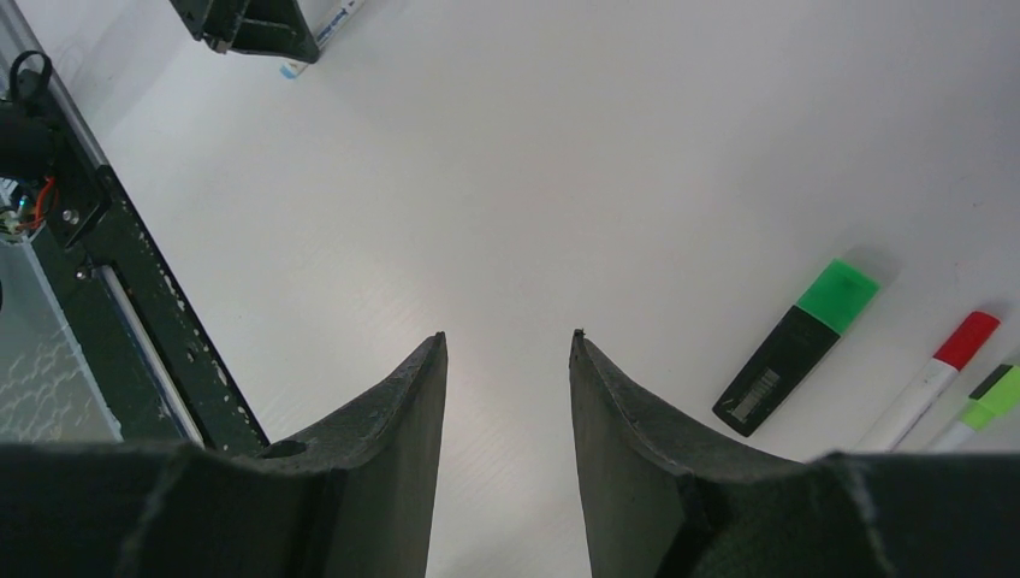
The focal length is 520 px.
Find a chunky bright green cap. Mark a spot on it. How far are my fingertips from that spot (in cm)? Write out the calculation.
Where the fingertips would meet: at (508, 348), depth: about 14.9 cm
Chunky bright green cap: at (841, 292), depth: about 26.8 cm
Ahead = object depth - fingertip depth = 26.8 - 14.9 = 11.9 cm
Right of the fingertips: about 17.2 cm
Down from the fingertips: about -1.5 cm
Total distance = sqrt(ahead^2 + right^2 + down^2) = sqrt(11.9^2 + 17.2^2 + (-1.5)^2) = 21.0 cm
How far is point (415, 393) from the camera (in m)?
0.099
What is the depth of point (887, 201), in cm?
27.5
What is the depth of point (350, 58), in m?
0.400
